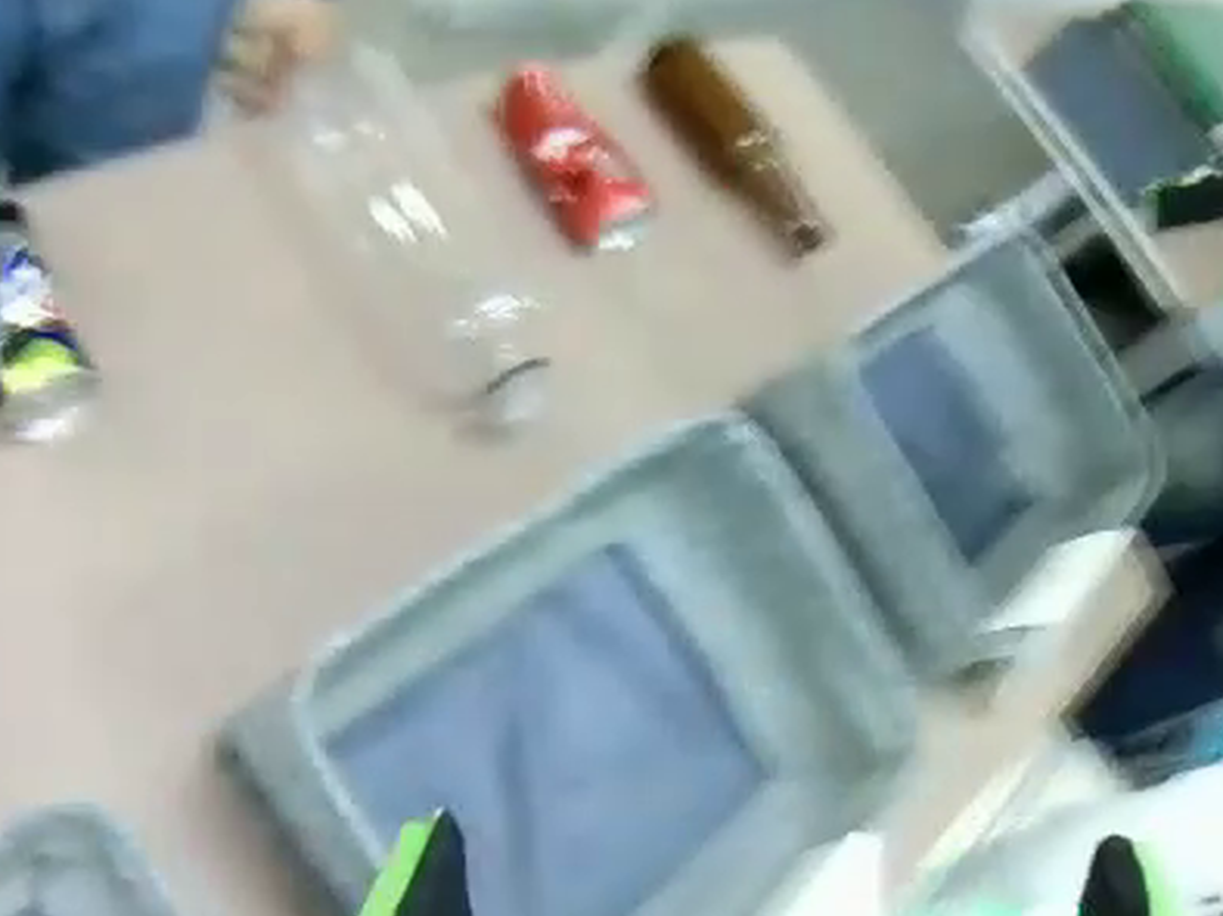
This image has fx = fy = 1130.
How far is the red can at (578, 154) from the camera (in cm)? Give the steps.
Physical size ~ 5.4 cm
Endpoints: (535, 182), (606, 137)
Size in pixels = sqrt((606 - 535)**2 + (182 - 137)**2) = 84 px
Distance from the camera = focal length * physical size / size in pixels = 1130 * 5.4 / 84 = 72.6 cm
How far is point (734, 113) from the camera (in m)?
0.778
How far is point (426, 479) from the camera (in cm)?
58.1
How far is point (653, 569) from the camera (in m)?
0.617
